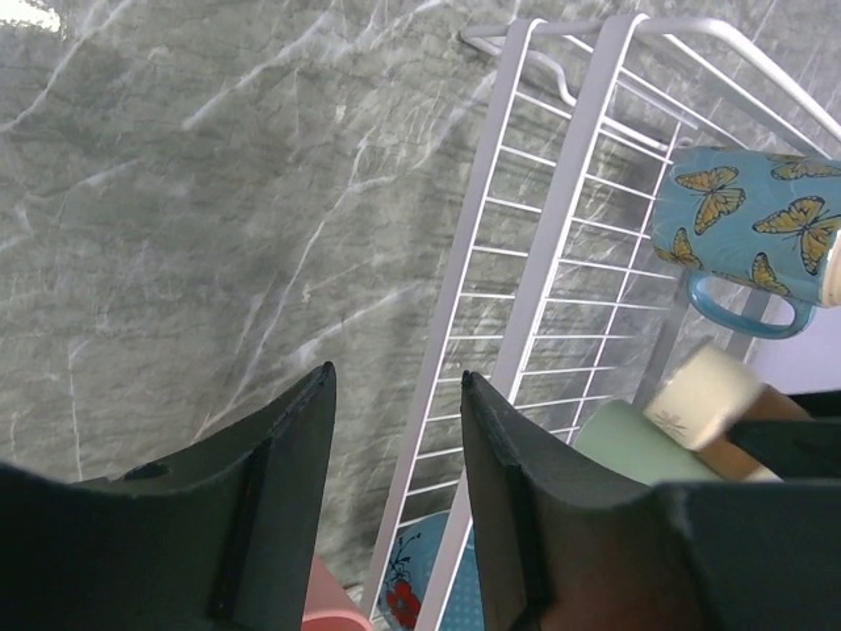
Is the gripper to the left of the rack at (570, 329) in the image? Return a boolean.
True

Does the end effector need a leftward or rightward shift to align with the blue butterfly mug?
right

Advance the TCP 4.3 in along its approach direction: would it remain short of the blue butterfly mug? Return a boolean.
True

